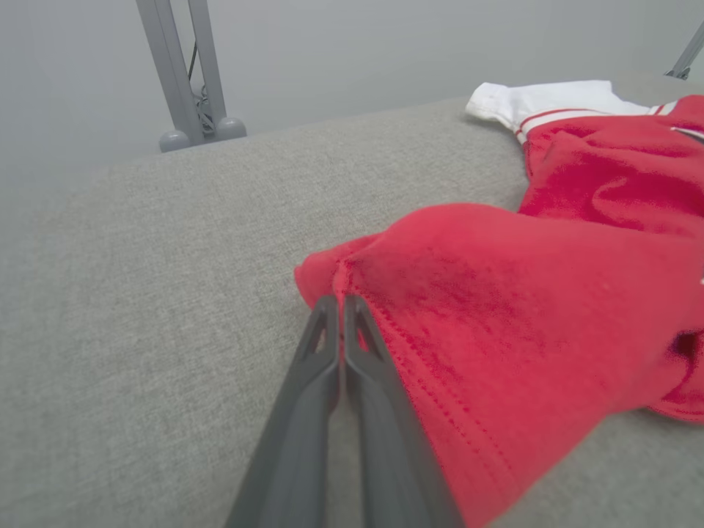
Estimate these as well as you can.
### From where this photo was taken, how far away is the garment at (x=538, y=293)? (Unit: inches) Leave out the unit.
4.0

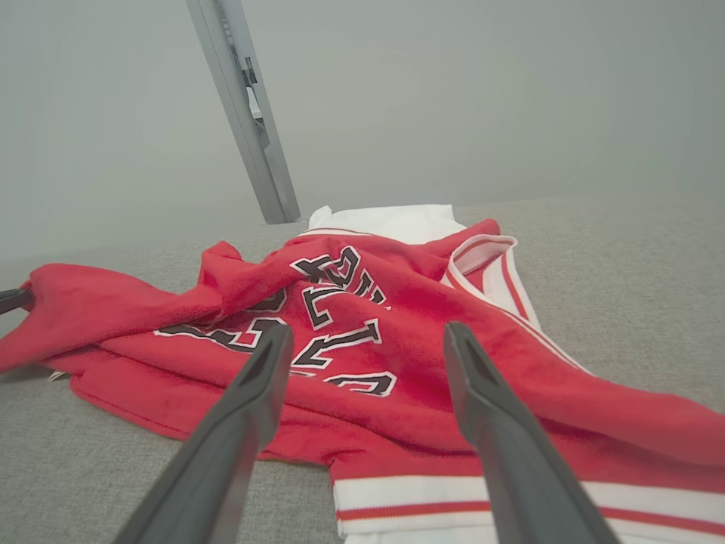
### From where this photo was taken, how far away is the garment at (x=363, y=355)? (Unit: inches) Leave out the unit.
7.3

